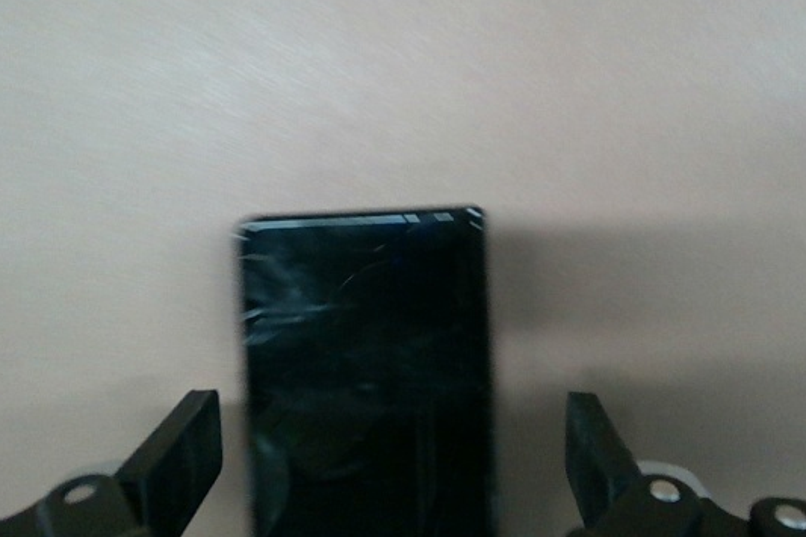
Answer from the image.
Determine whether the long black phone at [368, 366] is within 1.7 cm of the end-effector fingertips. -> no
